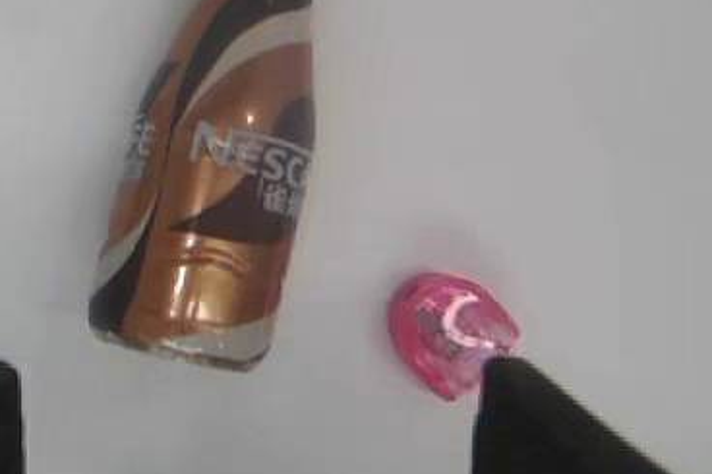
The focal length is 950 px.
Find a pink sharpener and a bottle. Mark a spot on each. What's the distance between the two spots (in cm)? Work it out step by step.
Pink sharpener: pixel (451, 331), depth ≈ 32.2 cm
Bottle: pixel (223, 178), depth ≈ 27.0 cm
Offset across the image ≈ 9.3 cm
Depth offset = 32.2 - 27.0 = 5.2 cm
Distance = √(offset across the image² + depth offset²) = √(9.3² + 5.2²) = 10.7 cm
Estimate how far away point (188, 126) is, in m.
0.272
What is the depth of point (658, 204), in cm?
34.9
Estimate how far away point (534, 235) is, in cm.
34.3
